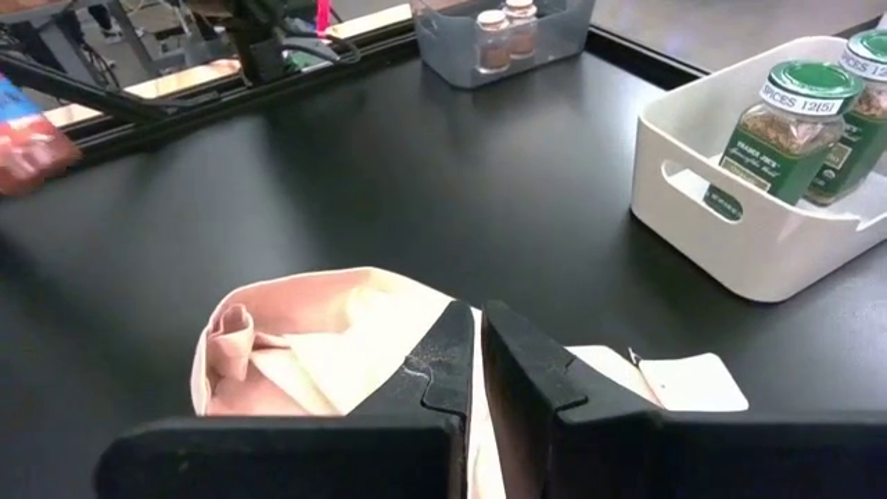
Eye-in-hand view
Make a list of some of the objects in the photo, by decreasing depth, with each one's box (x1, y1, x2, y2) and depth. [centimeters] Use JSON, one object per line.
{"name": "white lid spice jar", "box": [477, 10, 510, 75], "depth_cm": 48.3}
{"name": "gray plastic bin", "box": [410, 0, 595, 89], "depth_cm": 47.0}
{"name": "green lid spice jar", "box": [805, 29, 887, 205], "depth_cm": 28.6}
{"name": "green lid spice jar", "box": [704, 61, 863, 220], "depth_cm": 26.3}
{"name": "pink cloth", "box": [191, 268, 504, 499], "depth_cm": 25.7}
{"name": "white plastic bin", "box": [632, 36, 887, 302], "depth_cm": 24.4}

